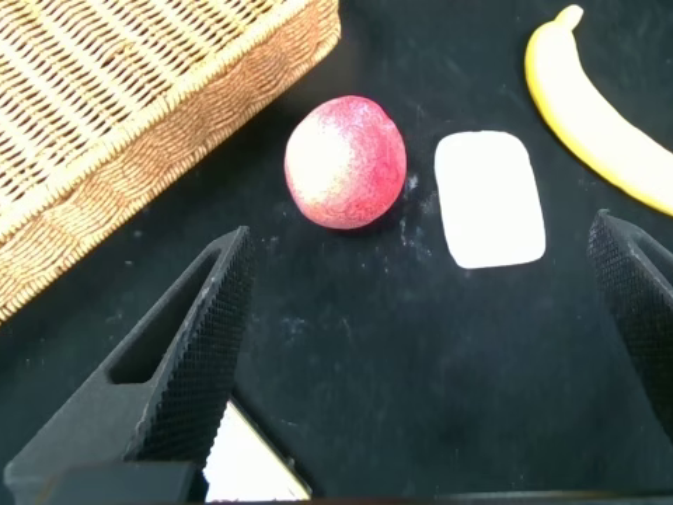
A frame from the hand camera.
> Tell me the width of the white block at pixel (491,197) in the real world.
About 0.064 m
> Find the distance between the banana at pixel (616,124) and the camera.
About 0.289 m
